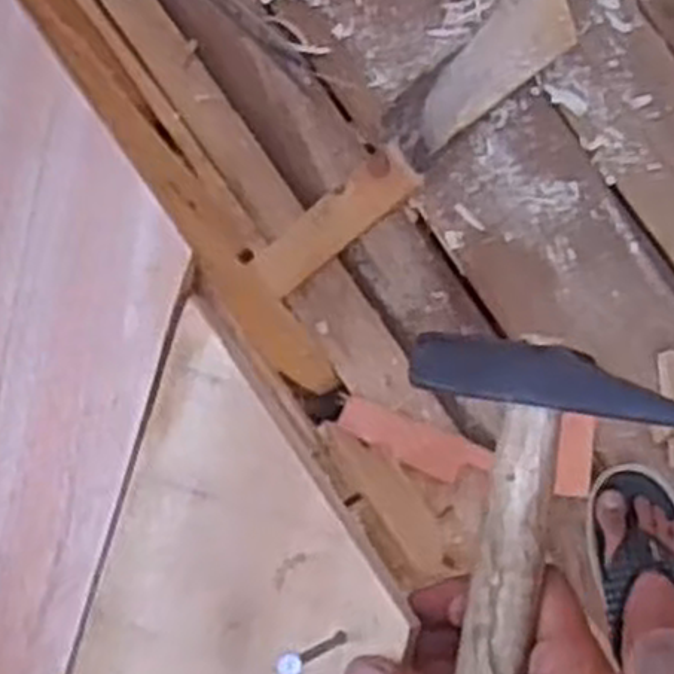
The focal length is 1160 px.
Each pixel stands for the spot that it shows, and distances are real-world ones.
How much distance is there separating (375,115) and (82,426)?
2.775ft

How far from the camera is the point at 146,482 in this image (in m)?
0.462

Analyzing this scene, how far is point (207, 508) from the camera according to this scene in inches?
17.82

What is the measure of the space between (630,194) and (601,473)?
11.88 inches

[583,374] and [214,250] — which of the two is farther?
[214,250]

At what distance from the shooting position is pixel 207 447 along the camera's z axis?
1.503 ft

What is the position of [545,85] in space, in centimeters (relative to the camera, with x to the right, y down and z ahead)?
(22.9, -27.7, 124.6)

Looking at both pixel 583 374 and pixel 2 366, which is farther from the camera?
pixel 2 366

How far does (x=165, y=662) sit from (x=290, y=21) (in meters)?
0.945

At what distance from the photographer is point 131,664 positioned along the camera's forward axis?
17.86 inches

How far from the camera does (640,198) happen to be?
1227 millimetres

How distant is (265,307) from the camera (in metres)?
1.212

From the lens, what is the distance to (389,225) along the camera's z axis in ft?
4.045

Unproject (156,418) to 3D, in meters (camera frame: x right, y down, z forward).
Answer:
(-0.069, 0.031, 0.466)

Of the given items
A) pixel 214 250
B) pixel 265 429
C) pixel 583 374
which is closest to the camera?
pixel 583 374

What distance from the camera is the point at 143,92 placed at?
127.8cm

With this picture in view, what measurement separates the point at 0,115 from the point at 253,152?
2.610 ft

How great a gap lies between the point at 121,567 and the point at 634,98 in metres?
0.951

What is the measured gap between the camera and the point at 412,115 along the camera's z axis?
124.2 cm

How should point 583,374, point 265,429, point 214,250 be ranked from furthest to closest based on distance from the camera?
1. point 214,250
2. point 265,429
3. point 583,374

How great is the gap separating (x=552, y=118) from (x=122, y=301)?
86.4 cm

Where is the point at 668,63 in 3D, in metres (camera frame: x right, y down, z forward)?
(0.371, -0.306, 1.250)
